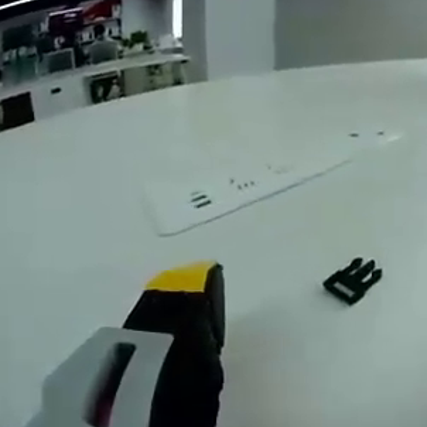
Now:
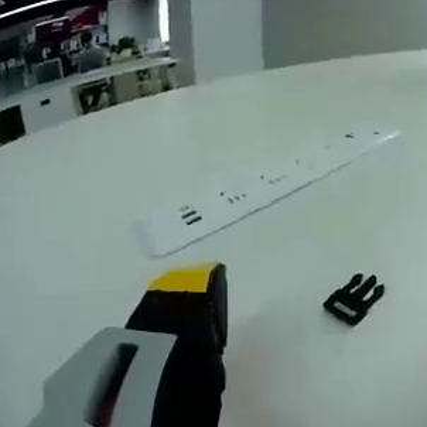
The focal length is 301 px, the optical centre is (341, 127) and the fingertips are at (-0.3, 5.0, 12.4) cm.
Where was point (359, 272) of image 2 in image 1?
[358, 257]
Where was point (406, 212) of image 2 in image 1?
[407, 207]
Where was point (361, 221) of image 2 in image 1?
[363, 212]
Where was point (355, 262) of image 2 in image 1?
[355, 248]
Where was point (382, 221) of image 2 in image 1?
[383, 213]
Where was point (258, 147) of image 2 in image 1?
[266, 141]
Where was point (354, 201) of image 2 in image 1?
[357, 194]
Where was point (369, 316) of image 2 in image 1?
[367, 296]
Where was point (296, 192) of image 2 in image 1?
[301, 184]
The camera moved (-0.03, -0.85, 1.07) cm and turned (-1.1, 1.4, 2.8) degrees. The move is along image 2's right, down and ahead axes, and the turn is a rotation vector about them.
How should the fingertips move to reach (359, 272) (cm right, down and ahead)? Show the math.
In image 1: (358, 257)
Lens distortion: too large to triangulate
Estimated depth ≈ 16.0 cm
Right of the camera ≈ 1.0 cm
Down from the camera ≈ 8.4 cm
Offset = (right, down, depth) - fingertips = (1.0, 8.4, 16.0) - (-0.3, 5.0, 12.4) = (1.3, 3.4, 3.6) cm
Would the fingertips close on that exact spot? no
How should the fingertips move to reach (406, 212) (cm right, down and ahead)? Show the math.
In image 1: (407, 207)
Lens distortion: small
Without the rotation = (407, 207) rotated by (1.1, -1.4, -2.8) degrees = (403, 197)
Disparity in y = 197 - 212 = -15 px
Pixels from centre = 197 - 127 = 70 px
Depth = (focal length × move down - pixels from centre × move ahead) / disparity = (301 × (-0.85) - 70 × 1.07) / (-15) = (-255.85 - 74.9) / (-15) = -330.75 / (-15) = 22.1 cm
Right of the camera ≈ 5.0 cm
Down from the camera ≈ 6.5 cm
Offset = (right, down, depth) - fingertips = (5.0, 6.5, 22.1) - (-0.3, 5.0, 12.4) = (5.3, 1.5, 9.7) cm
Would the fingertips close on that exact spot? no
